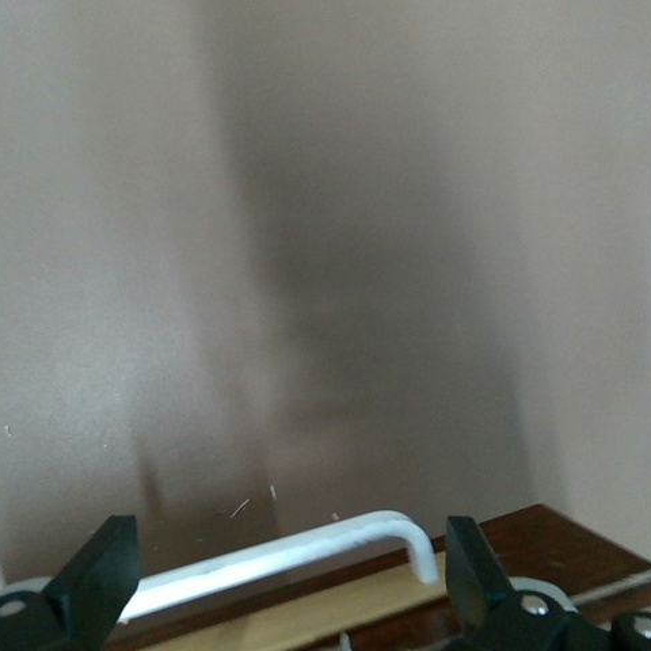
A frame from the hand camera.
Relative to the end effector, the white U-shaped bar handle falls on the left.
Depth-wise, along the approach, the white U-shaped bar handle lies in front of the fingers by 36 millimeters.
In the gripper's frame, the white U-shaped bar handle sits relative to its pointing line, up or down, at 42 millimeters down.
